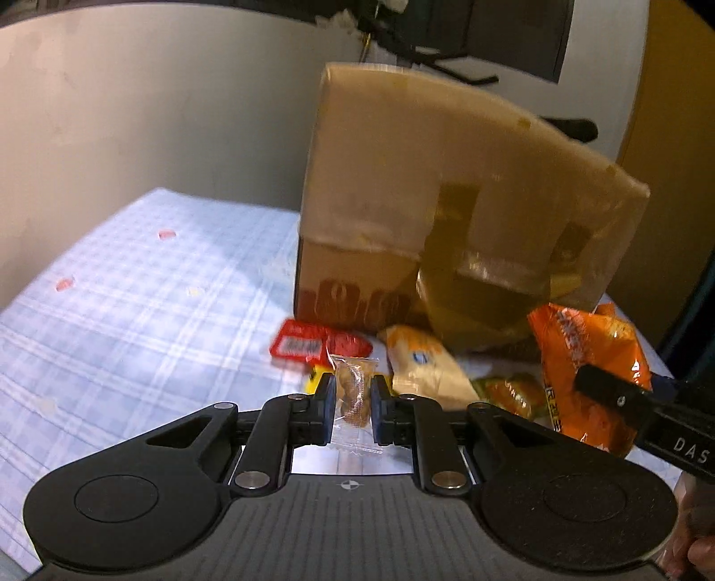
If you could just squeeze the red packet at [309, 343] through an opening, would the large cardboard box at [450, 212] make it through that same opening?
no

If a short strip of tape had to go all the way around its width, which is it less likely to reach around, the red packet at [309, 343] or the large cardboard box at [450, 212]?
the large cardboard box

